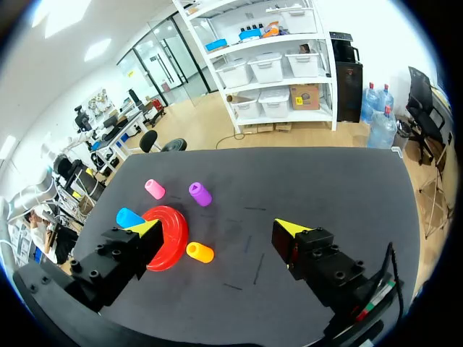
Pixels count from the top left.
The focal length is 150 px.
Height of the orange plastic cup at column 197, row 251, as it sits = 5.0 cm
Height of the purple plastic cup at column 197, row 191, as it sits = 5.1 cm
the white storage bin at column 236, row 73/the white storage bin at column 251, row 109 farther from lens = the white storage bin at column 251, row 109
